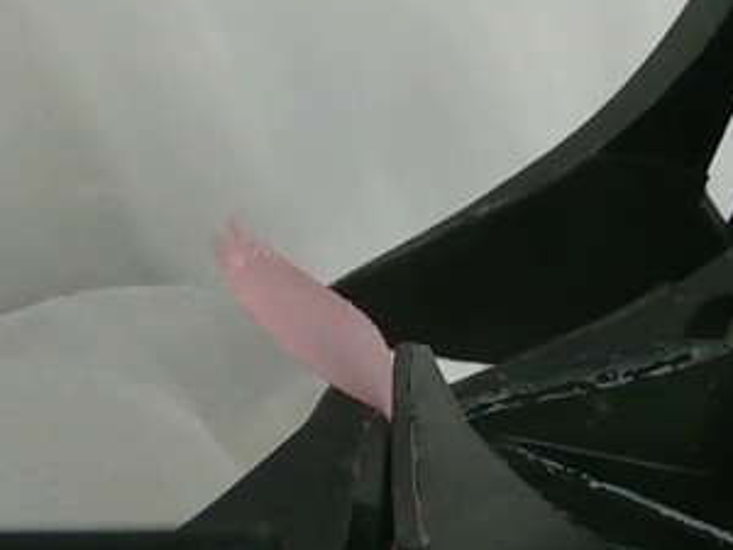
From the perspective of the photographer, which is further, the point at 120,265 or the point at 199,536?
the point at 120,265

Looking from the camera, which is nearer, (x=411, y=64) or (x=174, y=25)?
(x=174, y=25)

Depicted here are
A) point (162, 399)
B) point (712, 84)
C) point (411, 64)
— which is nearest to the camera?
point (712, 84)

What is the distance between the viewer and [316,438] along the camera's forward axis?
0.340 ft

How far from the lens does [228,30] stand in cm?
35.1

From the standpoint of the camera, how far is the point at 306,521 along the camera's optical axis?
3.19 inches

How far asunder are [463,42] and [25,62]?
198 mm

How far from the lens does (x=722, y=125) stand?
203 millimetres

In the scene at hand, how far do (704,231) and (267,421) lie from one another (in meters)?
0.17

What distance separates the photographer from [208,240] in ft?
1.09

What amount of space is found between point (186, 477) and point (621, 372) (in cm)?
18.5

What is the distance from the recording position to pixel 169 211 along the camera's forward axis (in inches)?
12.75

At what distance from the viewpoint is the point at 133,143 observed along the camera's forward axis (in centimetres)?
32.0

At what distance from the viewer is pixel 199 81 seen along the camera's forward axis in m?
0.34

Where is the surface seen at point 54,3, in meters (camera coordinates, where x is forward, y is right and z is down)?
(0.312, -0.102, -0.089)

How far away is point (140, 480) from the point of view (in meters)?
0.30

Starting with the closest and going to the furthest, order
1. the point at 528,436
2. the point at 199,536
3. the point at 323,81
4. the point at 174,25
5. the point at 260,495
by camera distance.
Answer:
the point at 199,536, the point at 260,495, the point at 528,436, the point at 174,25, the point at 323,81

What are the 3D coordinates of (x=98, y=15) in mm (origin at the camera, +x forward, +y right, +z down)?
(321, -90, -87)

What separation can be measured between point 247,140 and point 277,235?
36 millimetres

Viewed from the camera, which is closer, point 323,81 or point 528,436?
point 528,436

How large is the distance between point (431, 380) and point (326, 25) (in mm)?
278

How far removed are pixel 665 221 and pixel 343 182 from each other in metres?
0.18

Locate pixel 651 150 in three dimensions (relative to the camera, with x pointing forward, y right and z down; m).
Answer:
(0.204, 0.061, -0.027)
